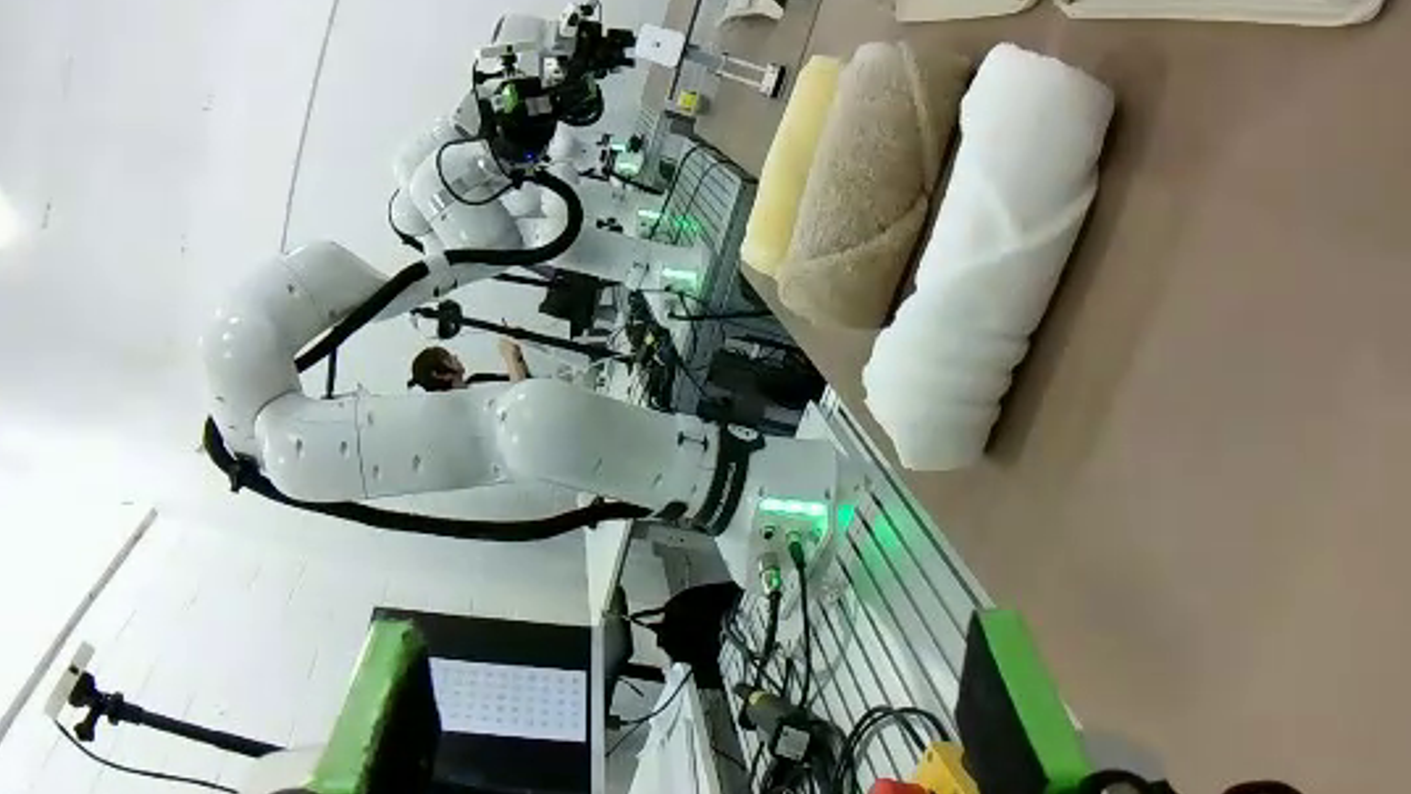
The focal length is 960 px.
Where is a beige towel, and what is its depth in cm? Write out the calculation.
Location: (892, 122)
Endpoints: (827, 322), (913, 51)
Span in pixels = √((913 - 827)² + (322 - 51)²) = 284 px
Actual span ≈ 20.2 cm
Depth = focal length × actual span / span in pixels = 960 × 20.2 / 284 = 68.3 cm
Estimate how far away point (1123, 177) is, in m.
0.455
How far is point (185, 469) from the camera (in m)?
3.982
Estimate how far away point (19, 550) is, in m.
3.020
